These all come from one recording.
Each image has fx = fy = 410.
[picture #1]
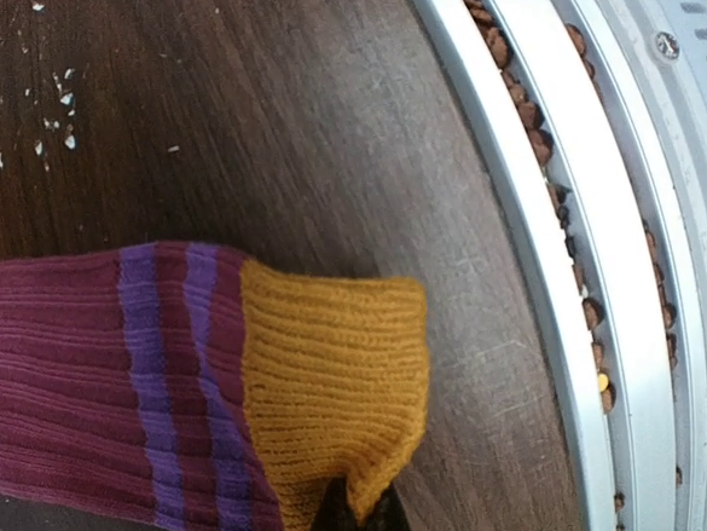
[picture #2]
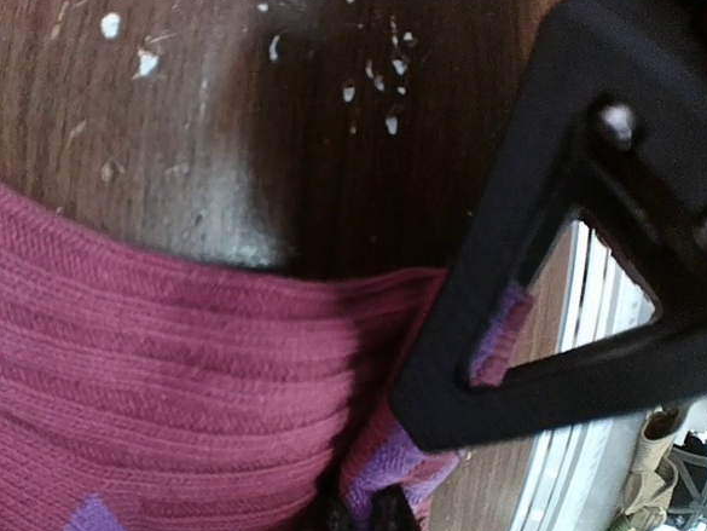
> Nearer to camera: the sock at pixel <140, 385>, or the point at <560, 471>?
The sock at pixel <140, 385>.
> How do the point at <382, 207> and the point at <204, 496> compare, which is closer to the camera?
The point at <204, 496>.
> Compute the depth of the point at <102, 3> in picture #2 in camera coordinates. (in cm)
4.9 cm.
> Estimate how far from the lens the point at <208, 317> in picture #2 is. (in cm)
6.4 cm.
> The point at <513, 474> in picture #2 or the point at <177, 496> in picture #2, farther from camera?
The point at <513, 474> in picture #2.
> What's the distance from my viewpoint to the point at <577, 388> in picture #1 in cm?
10.2 cm.
